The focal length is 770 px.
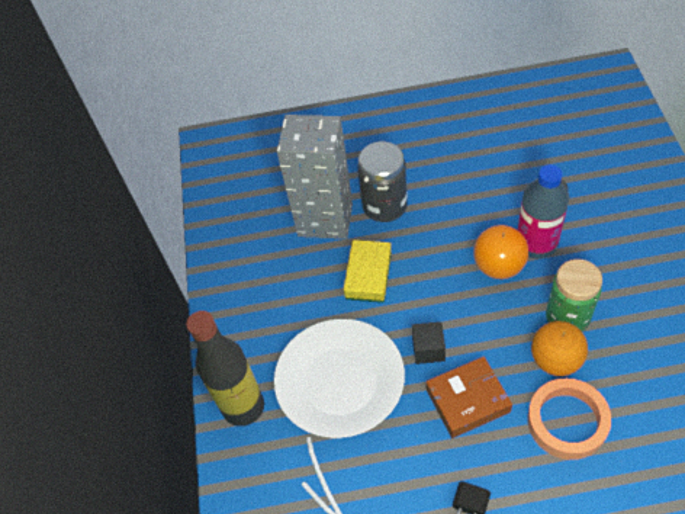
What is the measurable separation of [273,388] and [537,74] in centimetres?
72.7

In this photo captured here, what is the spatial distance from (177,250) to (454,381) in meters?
1.25

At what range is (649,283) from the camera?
3.575ft

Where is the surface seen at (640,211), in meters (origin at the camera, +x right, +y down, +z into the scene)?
(0.456, -0.069, 1.163)

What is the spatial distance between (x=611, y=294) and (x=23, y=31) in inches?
35.45

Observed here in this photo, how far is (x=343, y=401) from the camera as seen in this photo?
102.8 cm

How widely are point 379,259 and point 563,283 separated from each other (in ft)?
0.90

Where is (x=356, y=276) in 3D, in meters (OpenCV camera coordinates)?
(0.020, 0.029, 1.112)

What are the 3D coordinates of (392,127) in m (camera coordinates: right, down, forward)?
(0.086, -0.220, 1.311)

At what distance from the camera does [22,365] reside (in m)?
0.86

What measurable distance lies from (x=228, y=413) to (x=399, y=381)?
23.0 cm

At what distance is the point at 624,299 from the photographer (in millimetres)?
1079

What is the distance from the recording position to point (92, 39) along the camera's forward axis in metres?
2.63

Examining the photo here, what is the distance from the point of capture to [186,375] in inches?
65.52

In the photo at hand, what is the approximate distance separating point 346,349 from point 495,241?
259mm

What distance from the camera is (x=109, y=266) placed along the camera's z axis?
126.0 cm

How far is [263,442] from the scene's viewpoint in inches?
39.77

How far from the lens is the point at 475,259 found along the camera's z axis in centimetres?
109.9
